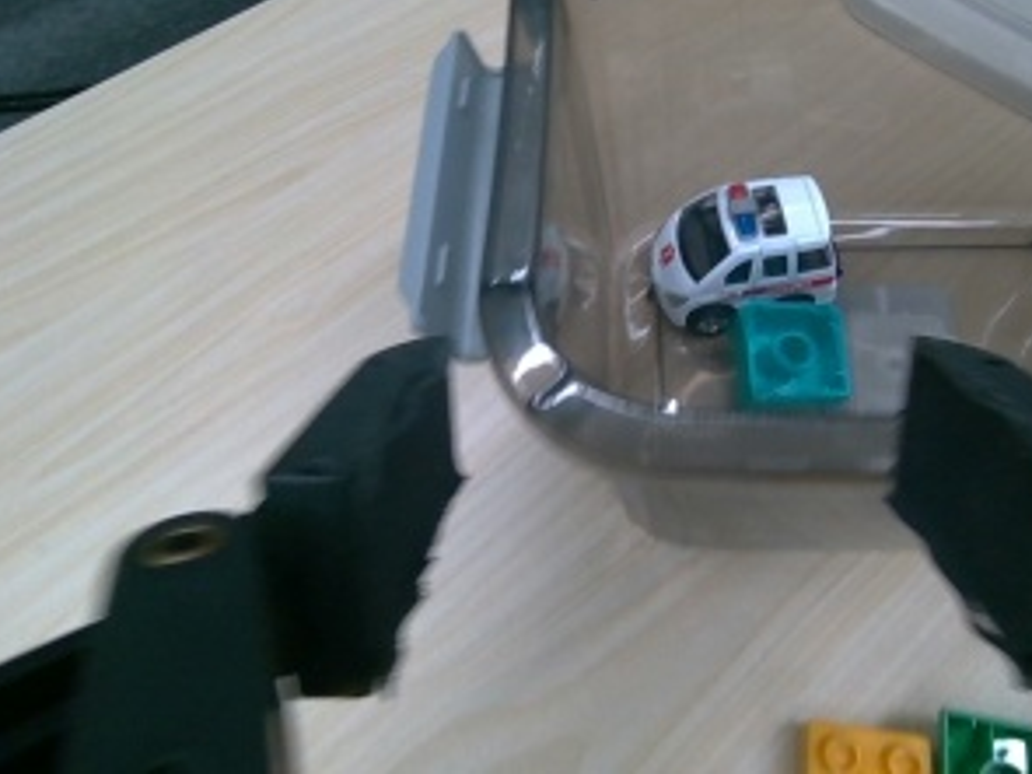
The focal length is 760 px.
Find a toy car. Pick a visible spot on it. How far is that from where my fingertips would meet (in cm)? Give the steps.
Where the fingertips would meet: pixel (680, 404), depth ≈ 11.4 cm
Toy car: pixel (743, 246), depth ≈ 24.6 cm
Ahead = object depth - fingertip depth = 24.6 - 11.4 = 13.2 cm
Right of the fingertips ≈ 3.2 cm
Down from the fingertips ≈ -4.2 cm
Straight-line distance = √(ahead² + right² + down²) = √(13.2² + 3.2² + (-4.2)²) = 14.2 cm
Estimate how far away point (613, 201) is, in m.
0.308
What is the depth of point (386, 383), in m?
0.086
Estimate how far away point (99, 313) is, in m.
0.294
